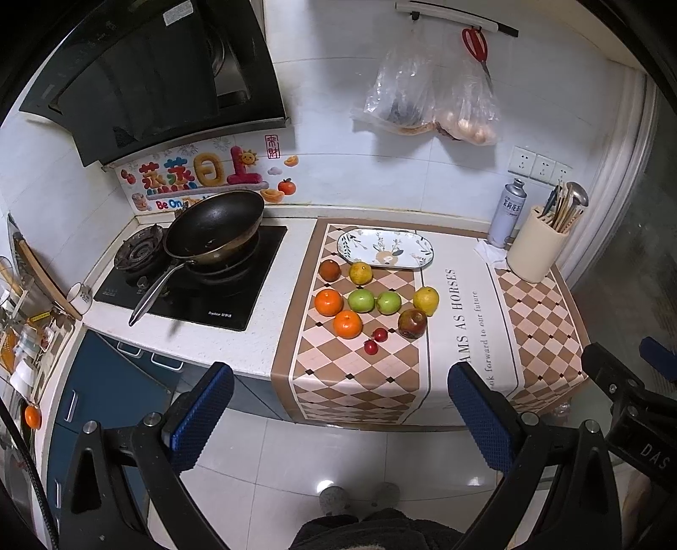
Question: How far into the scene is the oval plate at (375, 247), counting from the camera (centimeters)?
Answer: 76.2 centimeters.

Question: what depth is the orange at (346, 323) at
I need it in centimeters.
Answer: 55.4 centimeters.

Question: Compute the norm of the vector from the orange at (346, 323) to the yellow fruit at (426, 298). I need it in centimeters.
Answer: 19.6 centimeters.

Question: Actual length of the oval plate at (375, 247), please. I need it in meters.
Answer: 0.283 meters.

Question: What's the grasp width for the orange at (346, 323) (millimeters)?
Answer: 63 millimeters.

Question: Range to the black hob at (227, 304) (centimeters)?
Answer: 63.3 centimeters.

